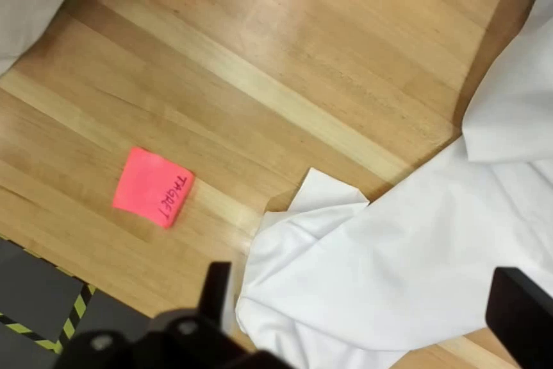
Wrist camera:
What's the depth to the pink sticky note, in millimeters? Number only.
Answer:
511
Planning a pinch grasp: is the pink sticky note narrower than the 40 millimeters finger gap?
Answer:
No.
